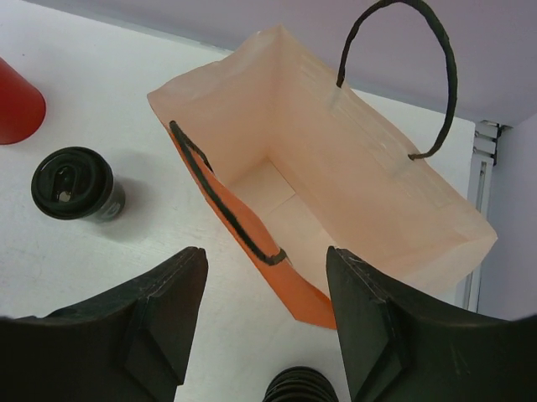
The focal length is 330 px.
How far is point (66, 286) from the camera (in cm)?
43.9
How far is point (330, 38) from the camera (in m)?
0.480
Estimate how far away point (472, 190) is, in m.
0.523
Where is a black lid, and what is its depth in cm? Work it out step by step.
Location: (73, 179)
Endpoints: (44, 211), (99, 156)
Apparent size = sqrt((99 - 44)^2 + (211 - 156)^2) = 78 px
Real size ≈ 8.7 cm
Distance from the camera = focal length * real size / apparent size = 330 * 8.7 / 78 = 36.8 cm
